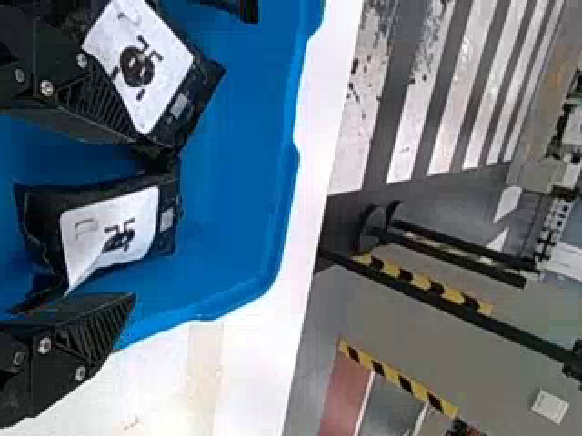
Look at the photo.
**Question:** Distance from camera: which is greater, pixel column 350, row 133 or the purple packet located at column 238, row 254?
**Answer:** No purple packet in this image

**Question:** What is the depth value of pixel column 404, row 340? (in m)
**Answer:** 2.45

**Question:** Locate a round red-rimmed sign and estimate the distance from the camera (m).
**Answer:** Not in the image

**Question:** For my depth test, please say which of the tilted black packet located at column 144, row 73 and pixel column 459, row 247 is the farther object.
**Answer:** pixel column 459, row 247

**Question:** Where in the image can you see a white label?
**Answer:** column 111, row 227

